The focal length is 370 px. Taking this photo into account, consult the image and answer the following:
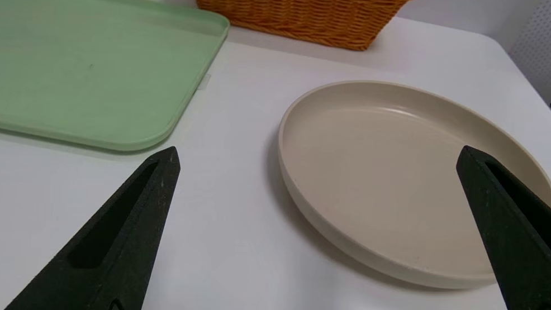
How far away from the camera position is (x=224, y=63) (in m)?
0.403

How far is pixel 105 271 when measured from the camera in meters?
0.075

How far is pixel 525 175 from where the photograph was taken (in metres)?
0.288

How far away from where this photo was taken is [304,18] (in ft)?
1.483

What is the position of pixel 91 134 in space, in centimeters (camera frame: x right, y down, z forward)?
(-14.0, -1.5, 28.2)

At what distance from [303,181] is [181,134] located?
0.110 meters

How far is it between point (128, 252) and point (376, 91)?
30.2 centimetres

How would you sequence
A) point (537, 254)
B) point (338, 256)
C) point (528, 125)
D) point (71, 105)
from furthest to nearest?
1. point (528, 125)
2. point (71, 105)
3. point (338, 256)
4. point (537, 254)

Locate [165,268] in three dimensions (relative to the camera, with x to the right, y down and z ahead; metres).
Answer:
(-0.063, 0.065, 0.207)

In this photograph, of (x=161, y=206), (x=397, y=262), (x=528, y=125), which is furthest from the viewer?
(x=528, y=125)

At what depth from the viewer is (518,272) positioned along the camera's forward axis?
0.086 metres

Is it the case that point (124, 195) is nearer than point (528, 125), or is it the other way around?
point (124, 195)

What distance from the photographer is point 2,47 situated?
0.362 meters

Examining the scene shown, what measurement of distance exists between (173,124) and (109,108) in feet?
0.203

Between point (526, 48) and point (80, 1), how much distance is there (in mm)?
1360

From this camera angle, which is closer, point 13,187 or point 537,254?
point 537,254

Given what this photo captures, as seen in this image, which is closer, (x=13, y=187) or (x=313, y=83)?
(x=13, y=187)

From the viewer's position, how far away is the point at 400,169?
0.967 feet

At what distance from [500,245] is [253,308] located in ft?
0.448

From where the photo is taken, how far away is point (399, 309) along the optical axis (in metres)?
0.205

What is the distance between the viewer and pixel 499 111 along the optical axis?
409mm

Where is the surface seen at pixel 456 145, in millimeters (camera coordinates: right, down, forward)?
(166, -9, 329)

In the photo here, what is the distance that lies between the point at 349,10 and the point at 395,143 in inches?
7.55
